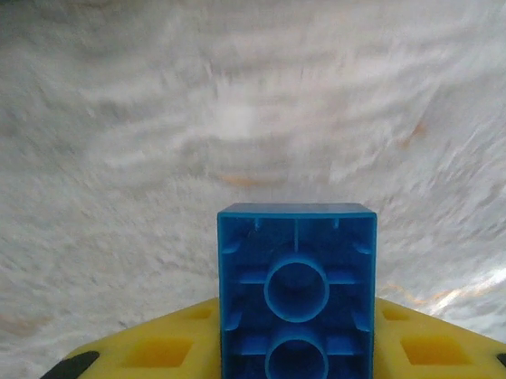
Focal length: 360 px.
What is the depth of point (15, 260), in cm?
12.3
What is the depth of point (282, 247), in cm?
7.6
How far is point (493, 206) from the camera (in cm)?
12.6
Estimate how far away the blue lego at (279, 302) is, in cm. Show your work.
Actual size ≈ 3.1 cm
Edges: (220, 302), (373, 302)
Apparent size = 373 - 220 = 153 px
Depth = focal length · actual size / apparent size = 360 · 3.1 / 153 = 7.3 cm
